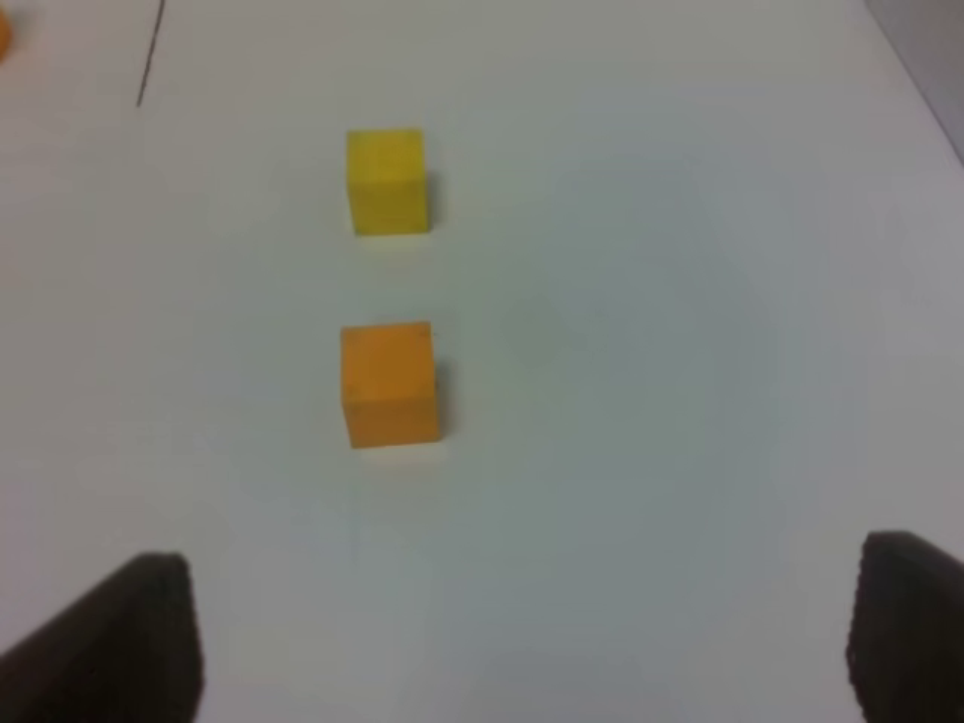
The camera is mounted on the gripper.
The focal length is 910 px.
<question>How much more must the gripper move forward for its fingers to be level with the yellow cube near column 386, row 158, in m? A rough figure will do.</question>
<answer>The yellow cube near column 386, row 158: 0.38m.</answer>
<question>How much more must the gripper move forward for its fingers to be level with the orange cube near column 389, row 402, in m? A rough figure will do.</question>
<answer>The orange cube near column 389, row 402: 0.25m.</answer>
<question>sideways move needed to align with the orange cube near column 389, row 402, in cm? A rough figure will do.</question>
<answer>Roughly 4cm left for the orange cube near column 389, row 402.</answer>
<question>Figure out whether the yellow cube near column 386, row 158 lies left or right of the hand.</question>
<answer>Left, I think.</answer>
